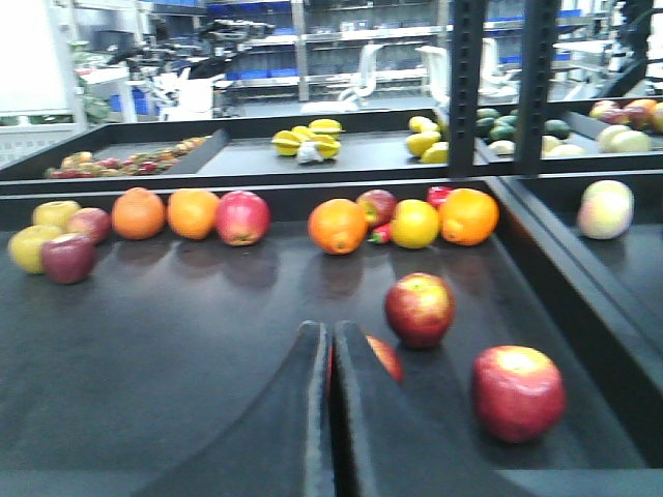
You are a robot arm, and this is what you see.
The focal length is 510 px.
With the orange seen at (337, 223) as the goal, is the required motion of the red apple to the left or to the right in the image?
left
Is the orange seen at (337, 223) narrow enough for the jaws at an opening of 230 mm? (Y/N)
Y
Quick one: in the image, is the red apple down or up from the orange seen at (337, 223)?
down
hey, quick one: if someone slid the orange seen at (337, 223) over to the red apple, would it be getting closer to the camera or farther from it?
closer
